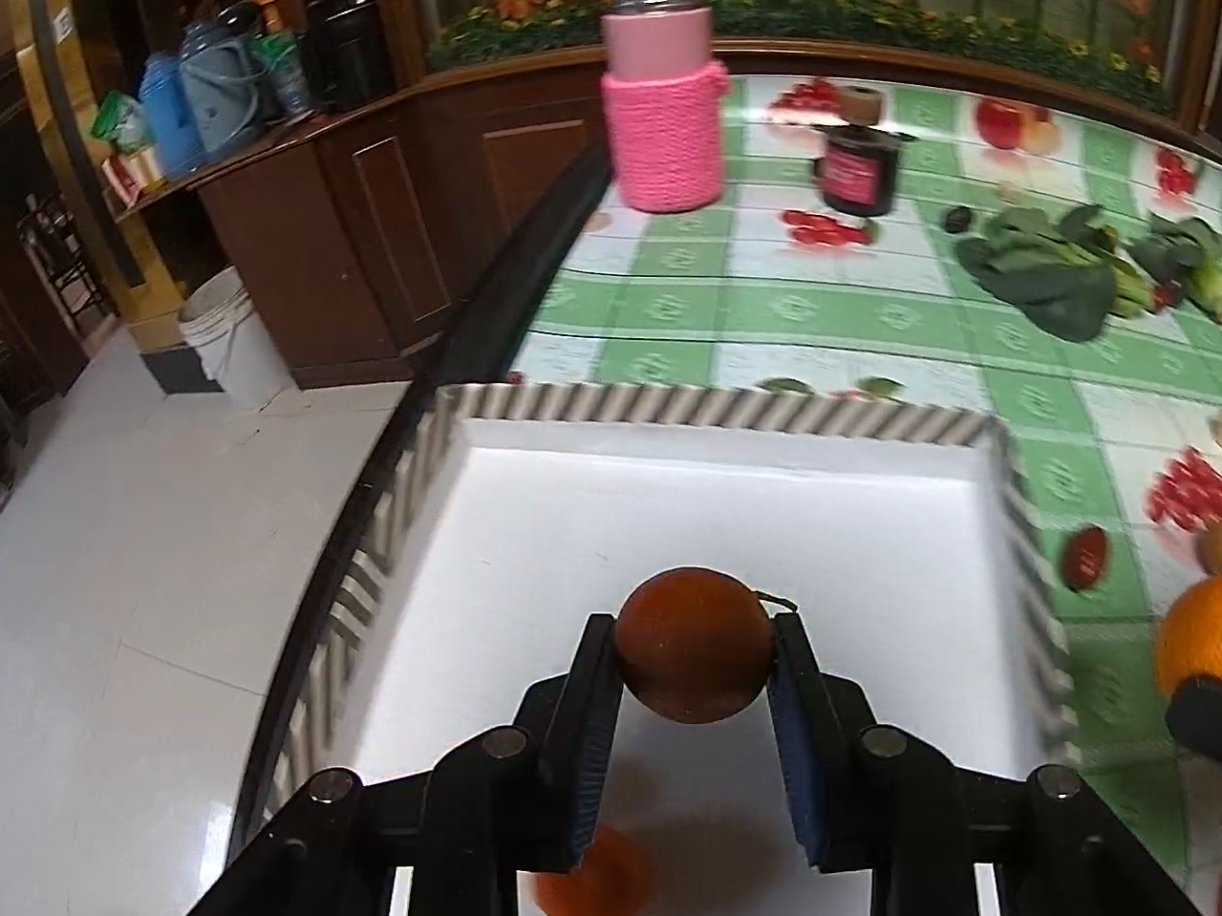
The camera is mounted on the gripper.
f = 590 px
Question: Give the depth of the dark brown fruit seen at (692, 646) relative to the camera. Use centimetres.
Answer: 10.0 centimetres.

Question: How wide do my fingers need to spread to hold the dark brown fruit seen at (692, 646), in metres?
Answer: 0.028 metres.

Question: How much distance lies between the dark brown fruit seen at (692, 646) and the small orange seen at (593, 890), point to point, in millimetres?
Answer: 83 millimetres.

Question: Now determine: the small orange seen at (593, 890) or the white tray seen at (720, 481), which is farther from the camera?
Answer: The white tray.

